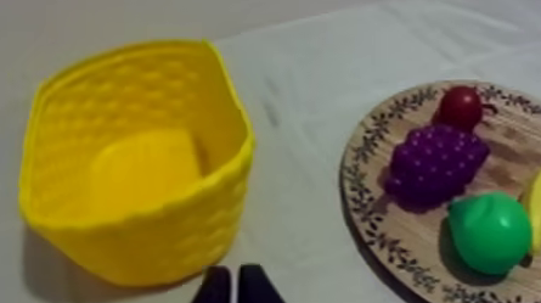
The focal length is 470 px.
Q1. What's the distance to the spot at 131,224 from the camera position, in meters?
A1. Along the camera's viewing axis, the spot at 131,224 is 0.31 meters out.

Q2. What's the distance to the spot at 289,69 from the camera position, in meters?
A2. Along the camera's viewing axis, the spot at 289,69 is 0.62 meters out.

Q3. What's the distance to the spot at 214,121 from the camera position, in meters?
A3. Along the camera's viewing axis, the spot at 214,121 is 0.48 meters out.

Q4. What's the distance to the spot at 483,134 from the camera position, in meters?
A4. Along the camera's viewing axis, the spot at 483,134 is 0.50 meters out.

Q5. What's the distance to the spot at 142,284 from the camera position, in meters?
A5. Along the camera's viewing axis, the spot at 142,284 is 0.38 meters out.

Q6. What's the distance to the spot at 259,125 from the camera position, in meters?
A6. Along the camera's viewing axis, the spot at 259,125 is 0.54 meters out.

